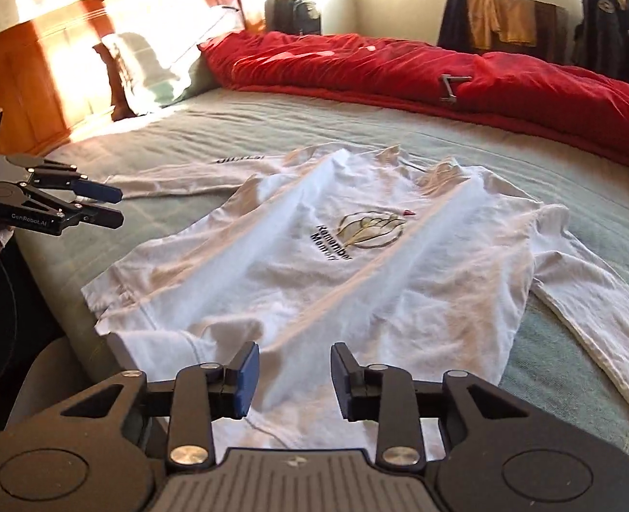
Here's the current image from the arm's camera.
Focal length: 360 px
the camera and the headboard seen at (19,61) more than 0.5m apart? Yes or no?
Yes.

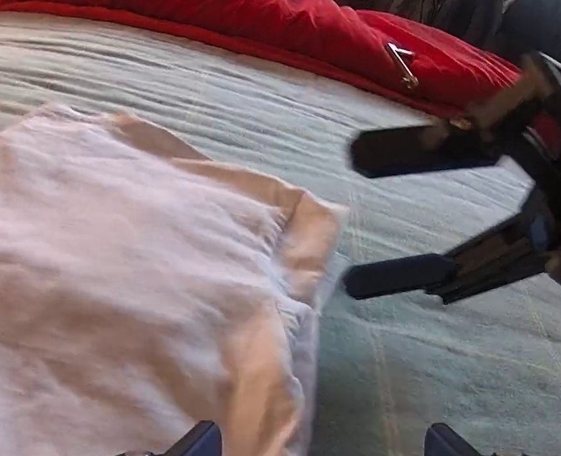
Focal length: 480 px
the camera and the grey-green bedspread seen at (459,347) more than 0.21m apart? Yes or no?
Yes.

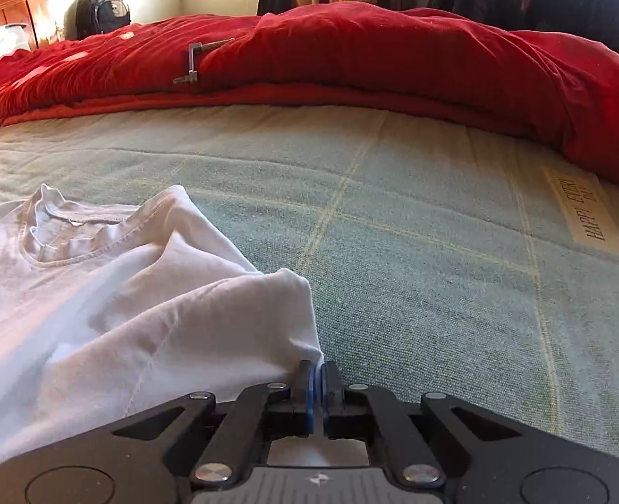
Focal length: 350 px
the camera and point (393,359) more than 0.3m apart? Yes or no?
No.

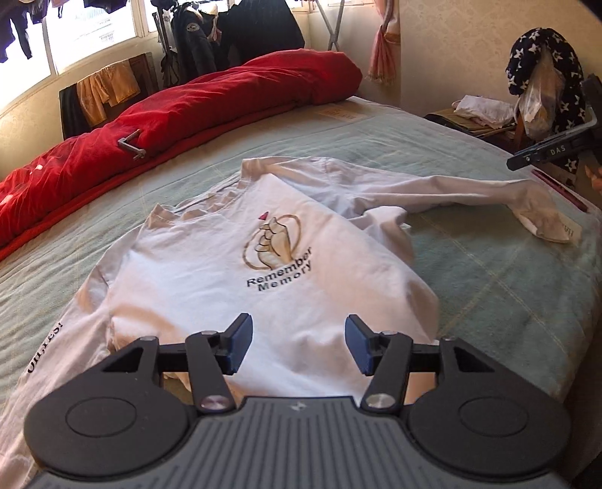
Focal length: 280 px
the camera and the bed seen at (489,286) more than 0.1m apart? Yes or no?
Yes.

